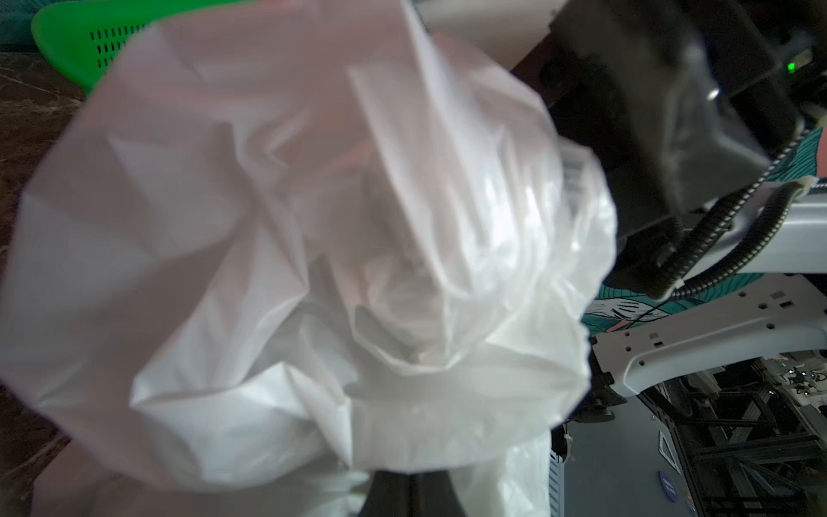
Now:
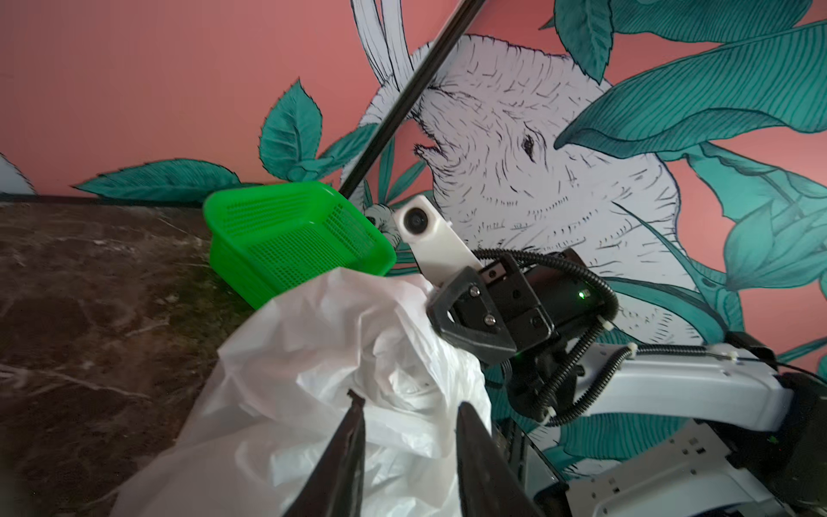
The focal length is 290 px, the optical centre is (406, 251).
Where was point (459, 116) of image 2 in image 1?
out of view
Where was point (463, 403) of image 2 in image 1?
moved
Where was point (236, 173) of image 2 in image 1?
out of view
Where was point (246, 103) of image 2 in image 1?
out of view
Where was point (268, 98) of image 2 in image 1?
out of view
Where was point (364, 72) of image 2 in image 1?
out of view
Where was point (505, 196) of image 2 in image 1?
out of view
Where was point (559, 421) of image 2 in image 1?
moved
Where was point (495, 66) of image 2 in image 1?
out of view
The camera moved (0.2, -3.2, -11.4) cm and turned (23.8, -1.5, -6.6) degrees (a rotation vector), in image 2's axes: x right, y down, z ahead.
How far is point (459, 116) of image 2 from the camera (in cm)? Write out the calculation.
Match in image 1: out of view, so can't triangulate
Estimated depth ≈ 73.8 cm
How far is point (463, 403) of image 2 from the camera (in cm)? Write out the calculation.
Match in image 1: it moved, so can't triangulate
Estimated depth ≈ 8.5 cm
